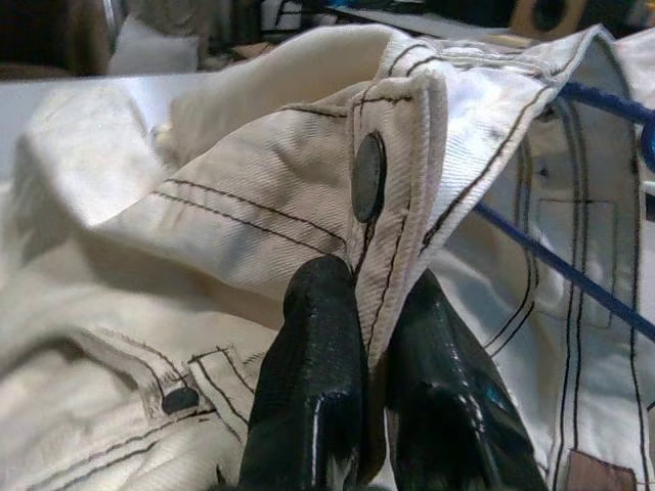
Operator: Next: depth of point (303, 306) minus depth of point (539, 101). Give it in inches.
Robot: -1.1 inches
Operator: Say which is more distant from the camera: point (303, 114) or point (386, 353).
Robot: point (303, 114)
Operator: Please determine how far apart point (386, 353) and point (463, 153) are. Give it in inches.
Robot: 1.5 inches
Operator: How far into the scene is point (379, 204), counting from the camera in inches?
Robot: 2.8 inches
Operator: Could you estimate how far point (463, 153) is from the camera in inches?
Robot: 2.9 inches
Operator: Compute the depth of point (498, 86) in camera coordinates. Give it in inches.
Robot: 3.7 inches
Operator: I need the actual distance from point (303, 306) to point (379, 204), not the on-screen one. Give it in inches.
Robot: 0.8 inches
